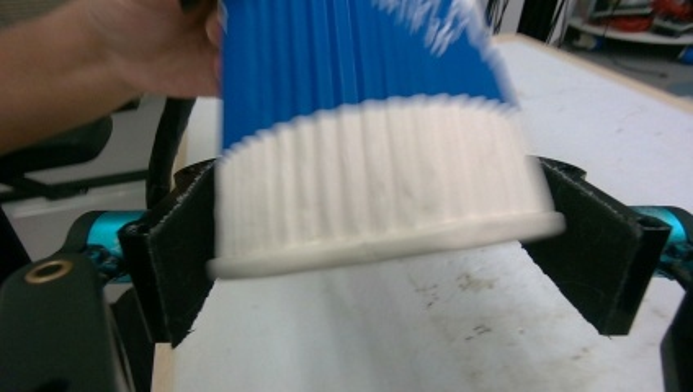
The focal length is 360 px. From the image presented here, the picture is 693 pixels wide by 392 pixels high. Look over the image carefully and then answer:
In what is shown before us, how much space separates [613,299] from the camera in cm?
7.0

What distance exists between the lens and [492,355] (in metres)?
0.183

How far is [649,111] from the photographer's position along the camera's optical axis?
375 millimetres

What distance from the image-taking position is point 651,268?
0.066m

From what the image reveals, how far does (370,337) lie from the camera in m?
0.193

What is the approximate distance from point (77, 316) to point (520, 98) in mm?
452

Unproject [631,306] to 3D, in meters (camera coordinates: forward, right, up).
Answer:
(0.069, 0.056, -0.022)

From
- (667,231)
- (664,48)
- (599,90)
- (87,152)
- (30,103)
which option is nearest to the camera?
(667,231)

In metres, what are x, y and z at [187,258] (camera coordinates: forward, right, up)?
(0.078, -0.035, -0.014)

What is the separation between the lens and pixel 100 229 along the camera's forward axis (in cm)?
7.8

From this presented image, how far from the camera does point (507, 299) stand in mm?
208

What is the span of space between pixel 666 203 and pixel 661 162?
0.061 m

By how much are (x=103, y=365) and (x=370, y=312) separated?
171mm

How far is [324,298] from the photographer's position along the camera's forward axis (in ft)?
0.701

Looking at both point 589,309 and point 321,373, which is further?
point 321,373

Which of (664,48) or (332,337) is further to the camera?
(664,48)

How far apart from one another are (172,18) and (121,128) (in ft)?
5.978
